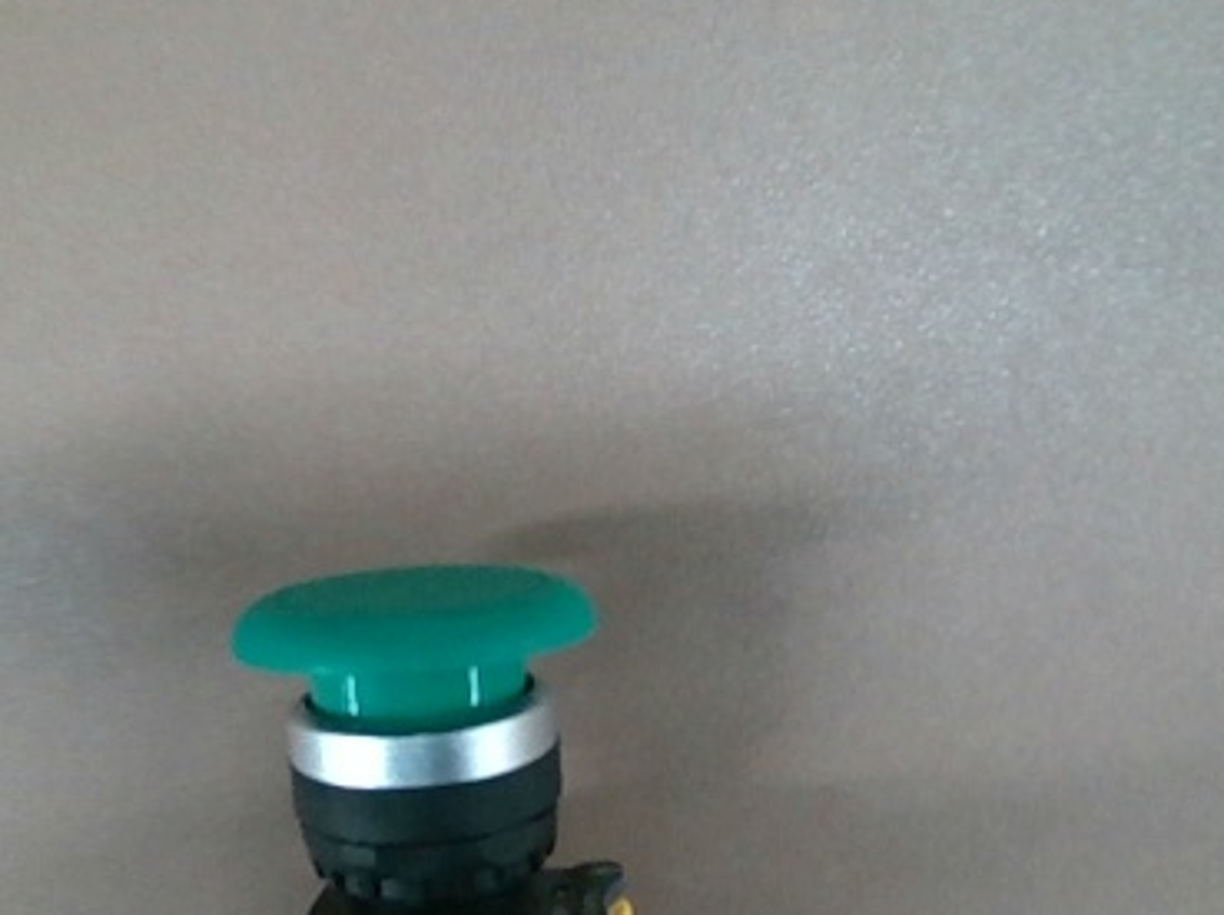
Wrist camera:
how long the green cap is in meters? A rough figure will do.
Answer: Around 0.04 meters, longest side.
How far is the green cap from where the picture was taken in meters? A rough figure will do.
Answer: 0.13 meters from the camera.
